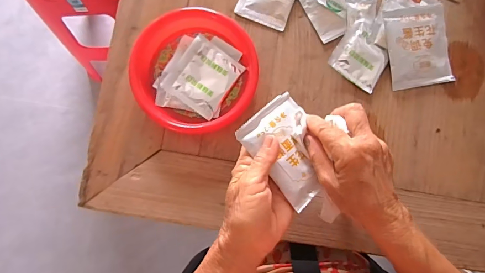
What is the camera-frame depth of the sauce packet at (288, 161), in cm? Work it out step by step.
Edges: (256, 112), (320, 191)
Actual size across the line of sight ~ 10.4 cm
Size in pixels = sqrt((320 - 256)**2 + (191 - 112)**2) = 102 px
Focal length ~ 340 px
Distance = focal length * actual size / size in pixels = 340 * 10.4 / 102 = 34.7 cm
